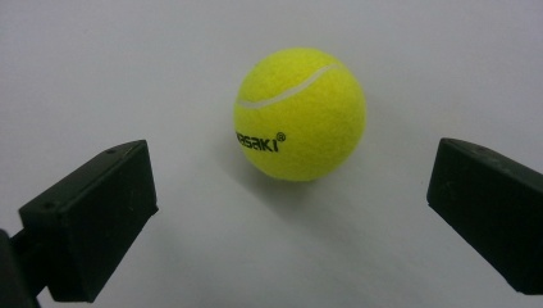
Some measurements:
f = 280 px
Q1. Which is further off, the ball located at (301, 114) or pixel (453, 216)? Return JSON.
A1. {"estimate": "ball located at (301, 114)"}

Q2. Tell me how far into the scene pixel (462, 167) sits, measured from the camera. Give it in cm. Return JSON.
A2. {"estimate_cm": 7.7}

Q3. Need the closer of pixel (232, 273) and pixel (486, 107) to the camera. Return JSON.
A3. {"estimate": "pixel (232, 273)"}

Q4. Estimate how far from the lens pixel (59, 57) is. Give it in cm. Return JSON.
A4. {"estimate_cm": 20.8}

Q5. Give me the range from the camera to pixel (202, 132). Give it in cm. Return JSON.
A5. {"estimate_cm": 18.0}

